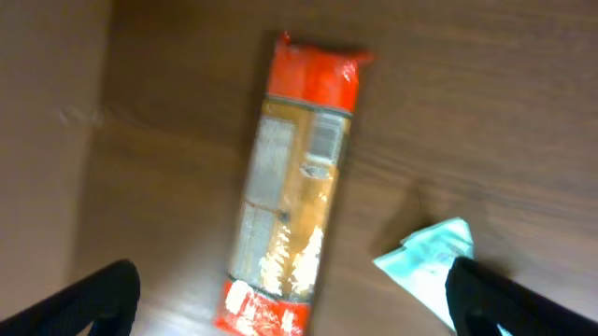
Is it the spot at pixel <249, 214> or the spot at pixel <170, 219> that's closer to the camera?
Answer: spot at pixel <249, 214>
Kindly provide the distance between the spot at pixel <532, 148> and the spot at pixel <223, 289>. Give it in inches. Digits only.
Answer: 13.2
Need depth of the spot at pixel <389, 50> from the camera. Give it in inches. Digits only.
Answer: 11.4
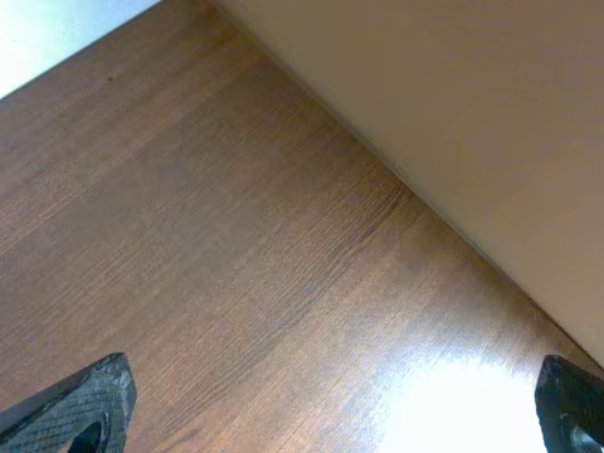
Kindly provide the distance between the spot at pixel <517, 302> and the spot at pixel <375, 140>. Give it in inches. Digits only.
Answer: 10.9
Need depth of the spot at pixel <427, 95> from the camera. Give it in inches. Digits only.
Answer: 15.7
